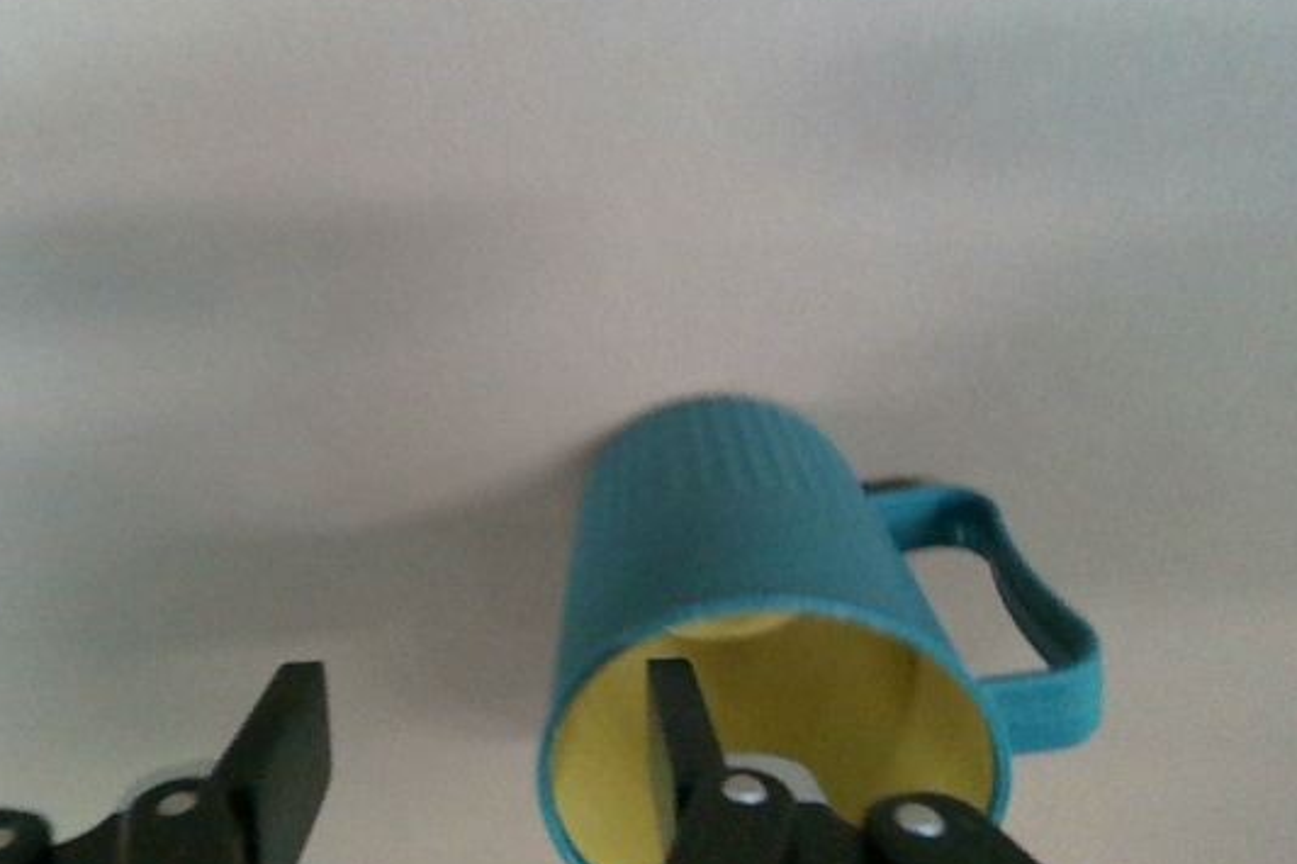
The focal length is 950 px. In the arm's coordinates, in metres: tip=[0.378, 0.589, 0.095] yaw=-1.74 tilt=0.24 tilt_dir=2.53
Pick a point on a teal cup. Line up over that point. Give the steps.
Teal cup: at (740, 575)
Where the gripper would land: (547, 446)
Error right in the image ≈ 0.044 m
Error up in the image ≈ 0.015 m, ignoring height (the point only appears below the landing spot because of the viewpoint)
Image right, in the arm's axes = (cos(yaw), sin(yaw)) = (cos(-1.74), sin(-1.74)) = (-0.168, -0.986)
Image up, in the arm's axes = (-sin(yaw), cos(yaw)) = (0.986, -0.168)
Move = error right × image right + error up × image up = 0.044 × (-0.168, -0.986) + 0.015 × (0.986, -0.168) = (0.007, -0.046) m
Goal = tip + move = (0.378, 0.589) + (0.007, -0.046) = (0.385, 0.543) m
Length of the move = √(0.007² + (-0.046)²) = 0.047 m
Lined up to begin with (within 0.02 m)? 0.047 ≥ 0.02, so no
